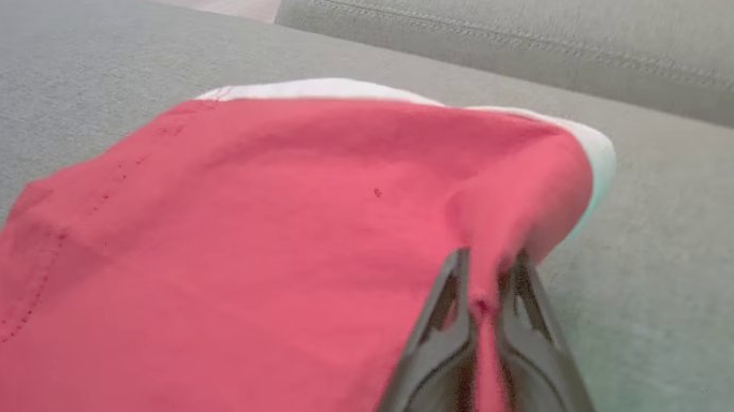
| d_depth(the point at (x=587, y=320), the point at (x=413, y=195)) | 0.022 m |
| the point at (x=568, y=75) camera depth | 0.429 m |
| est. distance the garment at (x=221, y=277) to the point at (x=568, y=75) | 0.381 m |
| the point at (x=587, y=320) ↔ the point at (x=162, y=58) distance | 0.284 m |
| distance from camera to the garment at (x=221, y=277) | 0.132 m |
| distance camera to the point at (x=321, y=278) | 0.125 m |
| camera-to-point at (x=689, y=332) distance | 0.147 m |
